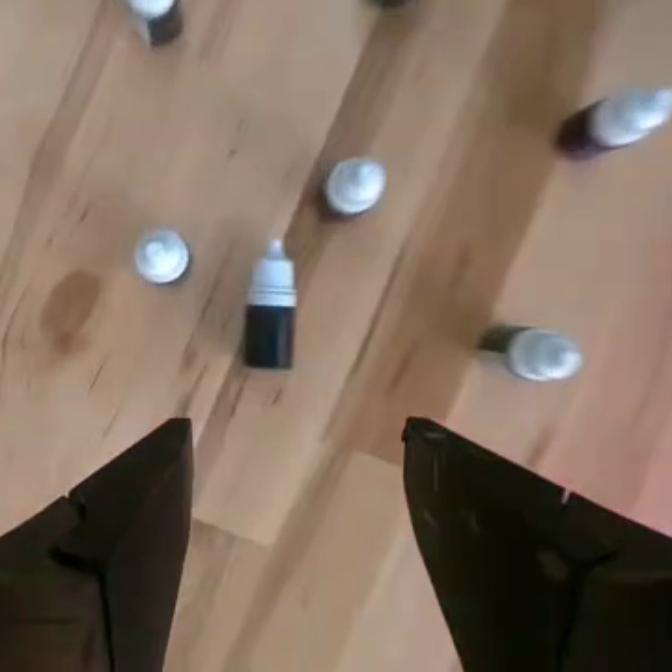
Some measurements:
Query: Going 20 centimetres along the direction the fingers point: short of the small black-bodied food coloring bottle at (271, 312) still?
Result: no
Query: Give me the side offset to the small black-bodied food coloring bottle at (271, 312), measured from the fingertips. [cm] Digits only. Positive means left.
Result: 0.2
